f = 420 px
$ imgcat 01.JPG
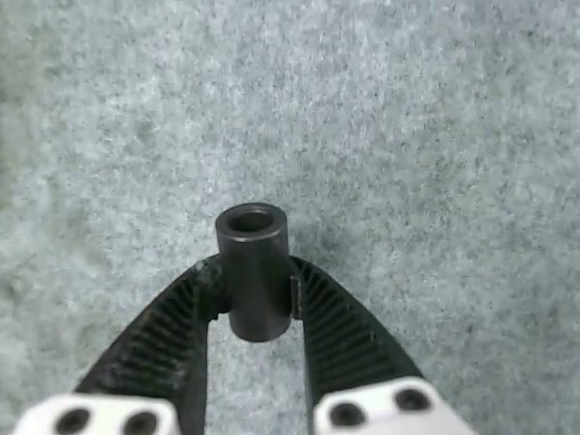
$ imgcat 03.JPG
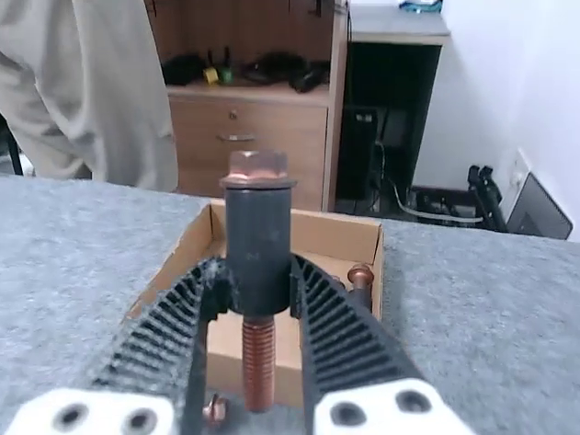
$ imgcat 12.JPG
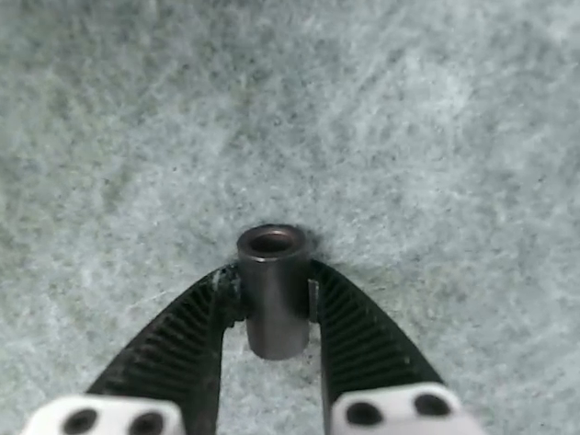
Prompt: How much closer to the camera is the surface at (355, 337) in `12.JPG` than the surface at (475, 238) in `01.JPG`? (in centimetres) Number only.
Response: 5.1

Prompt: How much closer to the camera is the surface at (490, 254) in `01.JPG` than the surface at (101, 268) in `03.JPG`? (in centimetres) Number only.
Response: 21.3

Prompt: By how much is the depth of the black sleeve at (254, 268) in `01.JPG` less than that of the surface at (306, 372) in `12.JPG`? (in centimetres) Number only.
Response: 2.6

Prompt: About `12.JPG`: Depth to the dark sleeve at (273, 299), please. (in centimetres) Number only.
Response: 10.7

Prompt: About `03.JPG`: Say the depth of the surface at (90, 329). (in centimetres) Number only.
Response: 30.3

